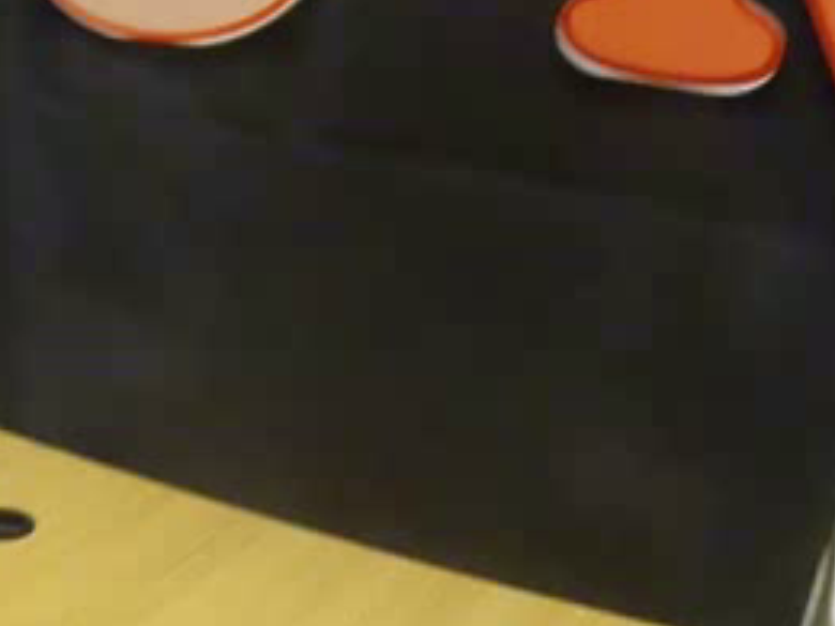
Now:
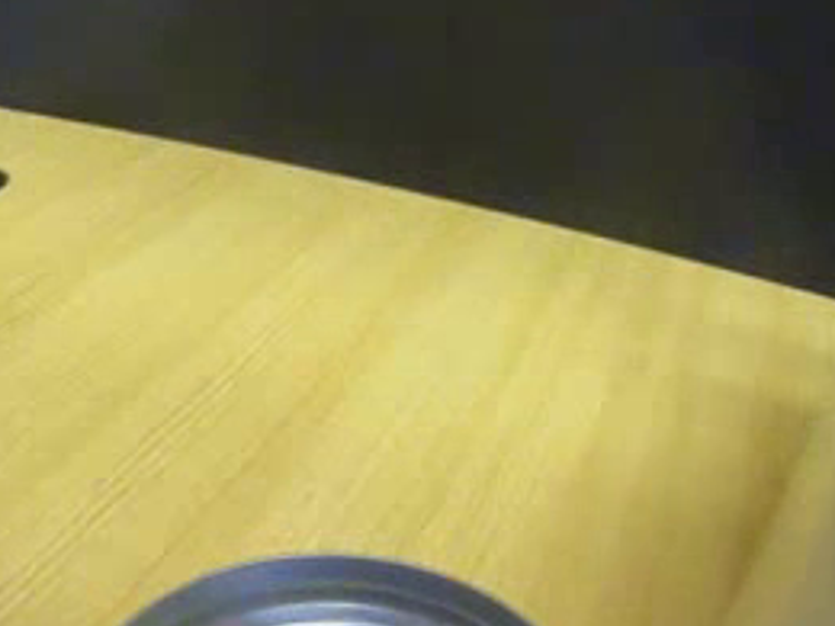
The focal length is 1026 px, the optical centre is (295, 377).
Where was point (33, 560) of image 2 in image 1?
out of view
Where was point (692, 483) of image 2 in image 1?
out of view
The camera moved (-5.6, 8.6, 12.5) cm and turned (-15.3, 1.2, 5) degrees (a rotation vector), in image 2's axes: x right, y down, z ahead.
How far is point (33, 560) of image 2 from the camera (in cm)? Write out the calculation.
Match in image 1: out of view, so can't triangulate
Depth ≈ 35.3 cm
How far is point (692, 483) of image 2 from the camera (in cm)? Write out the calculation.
Match in image 1: out of view, so can't triangulate
Depth ≈ 40.6 cm
